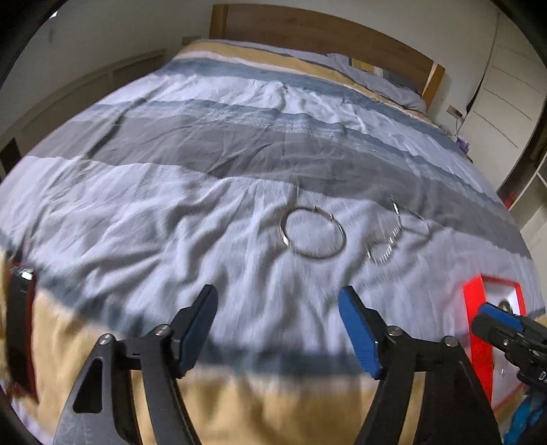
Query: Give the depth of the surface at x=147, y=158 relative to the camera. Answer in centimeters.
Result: 23.9 centimeters.
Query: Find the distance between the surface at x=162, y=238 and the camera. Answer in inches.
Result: 6.8 inches.
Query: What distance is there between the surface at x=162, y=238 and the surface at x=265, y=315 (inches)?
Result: 4.5 inches.
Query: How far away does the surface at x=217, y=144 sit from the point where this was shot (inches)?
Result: 11.1 inches.
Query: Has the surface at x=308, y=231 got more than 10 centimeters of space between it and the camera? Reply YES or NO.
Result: YES.
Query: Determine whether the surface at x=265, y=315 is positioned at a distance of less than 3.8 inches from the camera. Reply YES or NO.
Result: NO.
